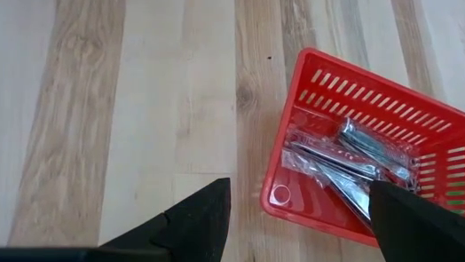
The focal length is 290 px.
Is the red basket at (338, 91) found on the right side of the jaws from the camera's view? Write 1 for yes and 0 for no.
1
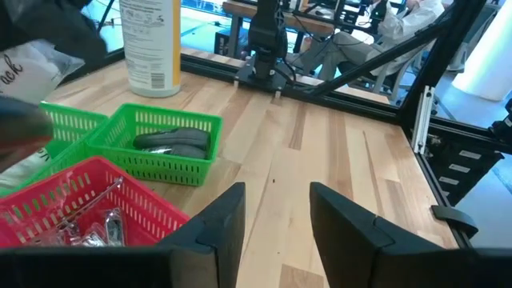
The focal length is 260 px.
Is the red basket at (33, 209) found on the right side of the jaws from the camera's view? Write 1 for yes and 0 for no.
0
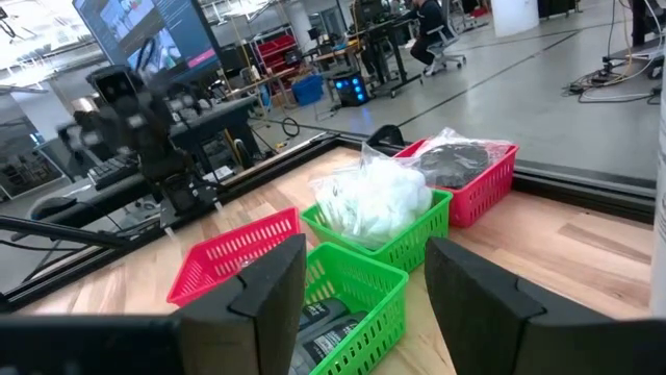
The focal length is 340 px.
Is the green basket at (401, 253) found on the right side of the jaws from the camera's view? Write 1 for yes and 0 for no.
1
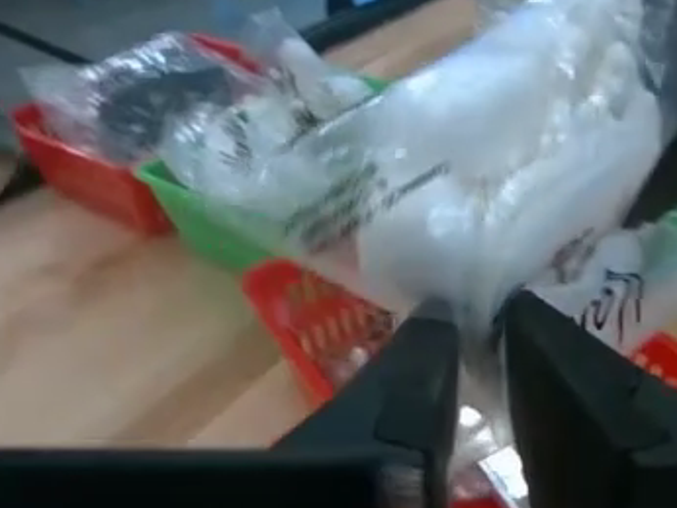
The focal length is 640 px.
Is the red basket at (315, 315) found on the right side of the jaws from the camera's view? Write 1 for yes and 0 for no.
0
